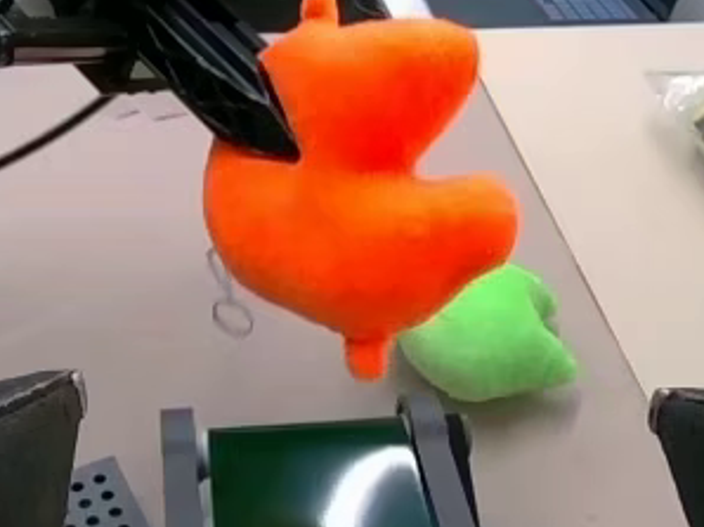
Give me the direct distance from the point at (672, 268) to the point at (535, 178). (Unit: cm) 11.1 cm
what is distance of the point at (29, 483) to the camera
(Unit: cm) 8.0 cm
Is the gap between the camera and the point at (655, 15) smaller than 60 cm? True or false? false
